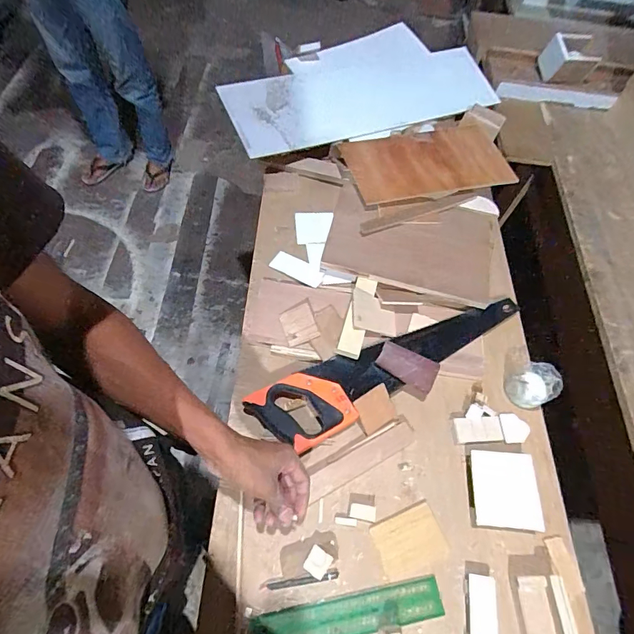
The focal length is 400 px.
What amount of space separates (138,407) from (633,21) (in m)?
1.90

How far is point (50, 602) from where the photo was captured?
0.26 m

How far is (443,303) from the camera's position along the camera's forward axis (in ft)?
2.46

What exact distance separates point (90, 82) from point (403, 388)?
1.60 meters

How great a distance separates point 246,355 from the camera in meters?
0.70

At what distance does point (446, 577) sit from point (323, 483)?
0.679 feet

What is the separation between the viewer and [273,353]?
2.284 ft

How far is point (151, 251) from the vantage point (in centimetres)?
165.3

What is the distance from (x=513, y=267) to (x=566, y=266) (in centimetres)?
13.5

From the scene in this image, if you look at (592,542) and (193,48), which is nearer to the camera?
(592,542)

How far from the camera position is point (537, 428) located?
67.2 centimetres

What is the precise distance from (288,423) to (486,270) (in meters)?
0.48

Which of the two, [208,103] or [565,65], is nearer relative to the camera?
[565,65]

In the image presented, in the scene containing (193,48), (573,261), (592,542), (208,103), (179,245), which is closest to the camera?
(573,261)

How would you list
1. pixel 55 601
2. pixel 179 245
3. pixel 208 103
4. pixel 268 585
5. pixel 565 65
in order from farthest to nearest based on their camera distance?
pixel 208 103 → pixel 179 245 → pixel 565 65 → pixel 268 585 → pixel 55 601

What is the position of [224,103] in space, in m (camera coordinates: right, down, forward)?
(-0.190, -0.438, 0.832)

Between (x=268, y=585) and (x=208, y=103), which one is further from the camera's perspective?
(x=208, y=103)

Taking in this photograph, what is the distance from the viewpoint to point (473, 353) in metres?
0.71

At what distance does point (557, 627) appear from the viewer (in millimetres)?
521

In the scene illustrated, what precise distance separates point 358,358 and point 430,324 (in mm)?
159

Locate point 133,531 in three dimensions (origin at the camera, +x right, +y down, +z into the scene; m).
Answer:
(-0.156, 0.182, 0.343)

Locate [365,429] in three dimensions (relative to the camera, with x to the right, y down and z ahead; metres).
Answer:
(0.077, 0.177, 0.639)

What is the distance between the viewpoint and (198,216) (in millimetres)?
1718
